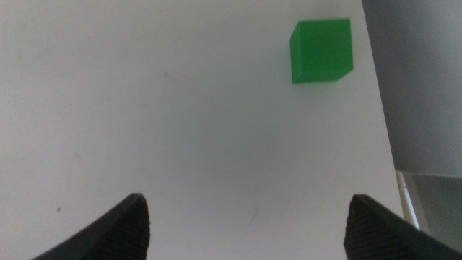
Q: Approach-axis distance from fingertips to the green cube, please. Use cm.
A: Around 21.3 cm forward.
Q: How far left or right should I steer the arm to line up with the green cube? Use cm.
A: About 7.7 cm to the right.
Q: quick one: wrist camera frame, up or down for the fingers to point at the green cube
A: Move the hand up.
